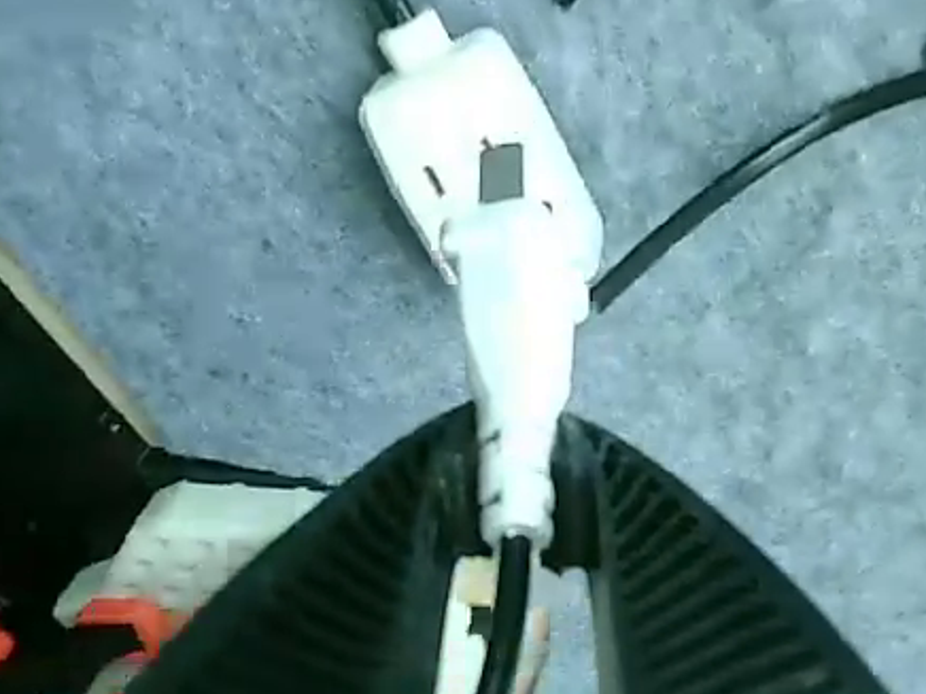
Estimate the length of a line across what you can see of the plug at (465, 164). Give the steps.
Physical size ≈ 3.2 cm
Opposite edges: (397, 199), (553, 121)
Size in pixels = sqrt((553 - 397)^2 + (199 - 121)^2) = 174 px
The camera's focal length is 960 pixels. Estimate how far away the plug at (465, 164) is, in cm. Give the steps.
Depth = focal length * physical size / size in pixels = 960 * 3.2 / 174 = 17.7 cm
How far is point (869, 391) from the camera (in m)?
0.215
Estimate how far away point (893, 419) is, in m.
0.219
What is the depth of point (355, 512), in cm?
10.4
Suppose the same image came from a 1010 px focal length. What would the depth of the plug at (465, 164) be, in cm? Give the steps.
Depth = focal length * physical size / size in pixels = 1010 * 3.2 / 174 = 18.6 cm
